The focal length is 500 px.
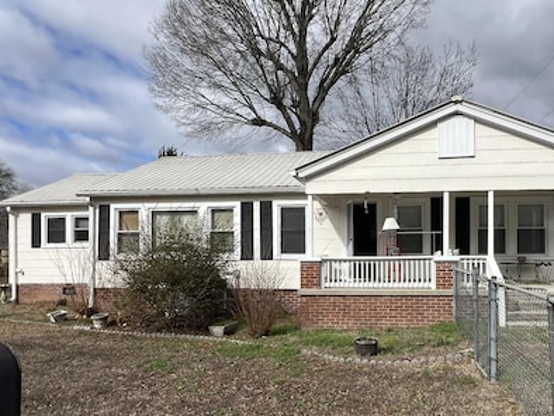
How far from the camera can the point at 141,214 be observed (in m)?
14.5

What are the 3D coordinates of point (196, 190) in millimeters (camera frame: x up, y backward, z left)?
(445, -13810, 2126)

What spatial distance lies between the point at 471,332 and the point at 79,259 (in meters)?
12.1

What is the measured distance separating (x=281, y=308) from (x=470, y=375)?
6.79m

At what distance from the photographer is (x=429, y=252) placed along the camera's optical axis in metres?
12.7

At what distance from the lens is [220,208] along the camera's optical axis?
46.0 ft

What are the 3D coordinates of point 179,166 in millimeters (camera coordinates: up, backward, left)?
(1336, -17107, 3166)

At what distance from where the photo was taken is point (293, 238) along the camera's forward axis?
1342cm

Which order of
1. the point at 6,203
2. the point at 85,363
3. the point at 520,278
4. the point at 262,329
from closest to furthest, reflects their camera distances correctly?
the point at 85,363 → the point at 262,329 → the point at 520,278 → the point at 6,203

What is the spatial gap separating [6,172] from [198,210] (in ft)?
171

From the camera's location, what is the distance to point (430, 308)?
33.6ft

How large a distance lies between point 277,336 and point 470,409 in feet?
18.3

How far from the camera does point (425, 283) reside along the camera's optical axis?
418 inches

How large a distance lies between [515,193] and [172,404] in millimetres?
9963

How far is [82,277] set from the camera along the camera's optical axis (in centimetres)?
1550

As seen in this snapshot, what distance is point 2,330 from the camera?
11303 mm

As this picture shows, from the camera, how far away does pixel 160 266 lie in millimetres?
10751

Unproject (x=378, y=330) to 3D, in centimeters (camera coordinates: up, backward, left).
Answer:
(-259, -1007, -214)

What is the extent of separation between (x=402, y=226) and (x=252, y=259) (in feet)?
13.6

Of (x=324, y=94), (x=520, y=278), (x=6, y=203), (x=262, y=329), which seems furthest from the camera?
(x=324, y=94)

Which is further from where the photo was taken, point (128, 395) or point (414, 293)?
point (414, 293)

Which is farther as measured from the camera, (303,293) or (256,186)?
(256,186)

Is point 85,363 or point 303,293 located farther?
point 303,293
